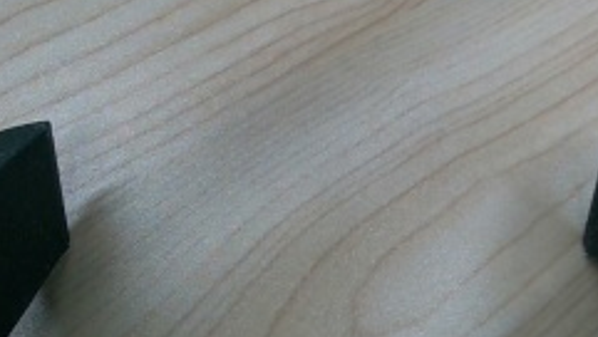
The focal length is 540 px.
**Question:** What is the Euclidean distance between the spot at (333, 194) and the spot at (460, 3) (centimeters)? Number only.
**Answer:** 5.2

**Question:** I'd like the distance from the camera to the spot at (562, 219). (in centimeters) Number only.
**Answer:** 9.9

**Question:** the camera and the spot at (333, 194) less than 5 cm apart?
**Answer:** no

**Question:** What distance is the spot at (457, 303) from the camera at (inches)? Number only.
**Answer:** 3.7

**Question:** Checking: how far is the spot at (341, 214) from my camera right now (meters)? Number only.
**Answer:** 0.098

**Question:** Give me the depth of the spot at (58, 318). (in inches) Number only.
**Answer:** 3.5

